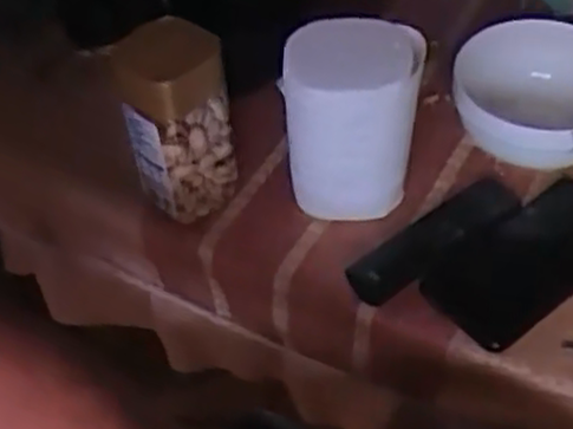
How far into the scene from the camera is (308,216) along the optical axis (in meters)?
0.672

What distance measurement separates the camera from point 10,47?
860mm

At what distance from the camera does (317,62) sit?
597 millimetres

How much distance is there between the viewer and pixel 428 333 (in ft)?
1.947

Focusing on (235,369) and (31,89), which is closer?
(235,369)

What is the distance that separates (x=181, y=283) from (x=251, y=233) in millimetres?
87

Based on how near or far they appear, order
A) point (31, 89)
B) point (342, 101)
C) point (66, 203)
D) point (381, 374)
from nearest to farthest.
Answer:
point (342, 101) → point (381, 374) → point (66, 203) → point (31, 89)

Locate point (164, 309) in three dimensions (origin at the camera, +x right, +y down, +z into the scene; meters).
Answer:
(-0.106, 0.082, 0.751)

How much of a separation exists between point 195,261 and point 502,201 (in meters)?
0.240

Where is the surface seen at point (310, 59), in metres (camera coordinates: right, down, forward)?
(0.016, -0.108, 0.599)

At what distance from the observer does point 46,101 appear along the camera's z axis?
82.4 cm

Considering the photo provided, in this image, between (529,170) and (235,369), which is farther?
(235,369)

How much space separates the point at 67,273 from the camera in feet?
2.638

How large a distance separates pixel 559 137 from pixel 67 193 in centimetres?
38.6

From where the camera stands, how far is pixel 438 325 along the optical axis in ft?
1.954

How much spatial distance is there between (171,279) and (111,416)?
34.3cm

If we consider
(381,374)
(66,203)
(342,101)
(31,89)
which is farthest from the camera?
(31,89)

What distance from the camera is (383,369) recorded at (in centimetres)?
63.9

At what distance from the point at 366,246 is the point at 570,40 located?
0.249 m

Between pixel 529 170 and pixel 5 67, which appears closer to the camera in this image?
pixel 529 170

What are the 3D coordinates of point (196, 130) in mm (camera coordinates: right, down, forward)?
(-63, -59, 610)

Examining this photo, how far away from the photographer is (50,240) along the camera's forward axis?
2.580ft

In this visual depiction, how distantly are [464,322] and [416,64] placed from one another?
18.2cm
